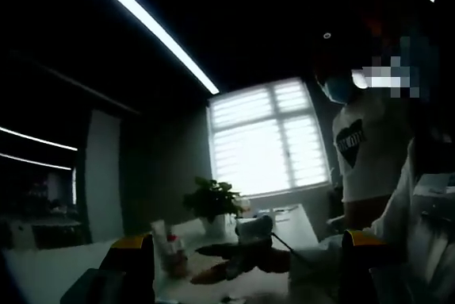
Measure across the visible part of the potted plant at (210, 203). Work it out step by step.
Actual size ≈ 28.6 cm
Endpoints: (200, 219), (226, 182)
Size in the image = √((226 - 200)² + (219 - 182)²) = 45 px
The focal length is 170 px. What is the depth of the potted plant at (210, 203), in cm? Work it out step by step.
Distance from the camera = focal length · actual size / size in the image = 170 · 28.6 / 45 = 108.0 cm
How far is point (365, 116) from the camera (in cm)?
47.3
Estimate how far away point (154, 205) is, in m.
2.76
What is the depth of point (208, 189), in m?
1.02
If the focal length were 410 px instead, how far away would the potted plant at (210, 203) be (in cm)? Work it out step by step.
Distance from the camera = focal length · actual size / size in the image = 410 · 28.6 / 45 = 260.6 cm
